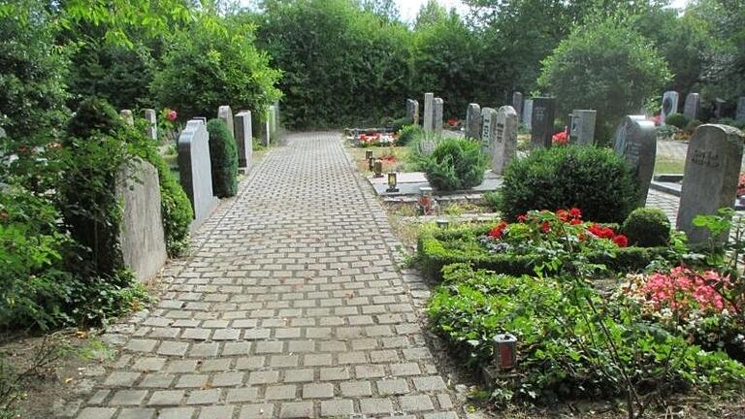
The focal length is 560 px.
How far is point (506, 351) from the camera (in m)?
3.338
